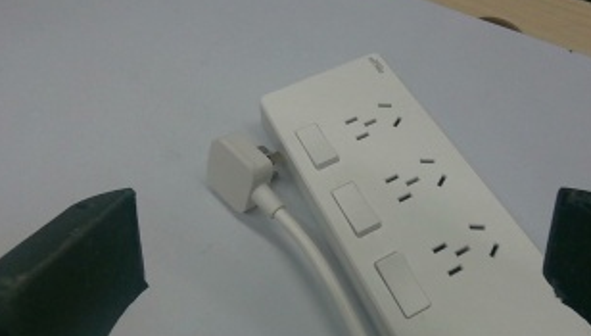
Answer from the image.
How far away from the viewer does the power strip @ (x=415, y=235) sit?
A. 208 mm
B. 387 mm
A
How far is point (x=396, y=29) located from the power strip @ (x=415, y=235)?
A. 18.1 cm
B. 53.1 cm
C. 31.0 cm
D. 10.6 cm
A
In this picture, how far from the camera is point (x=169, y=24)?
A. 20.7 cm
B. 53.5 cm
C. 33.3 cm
C
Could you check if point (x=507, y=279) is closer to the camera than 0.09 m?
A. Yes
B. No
B
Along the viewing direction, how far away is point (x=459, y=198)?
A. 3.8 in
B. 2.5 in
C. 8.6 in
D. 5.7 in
C
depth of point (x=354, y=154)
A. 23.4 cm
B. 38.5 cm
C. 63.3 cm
A
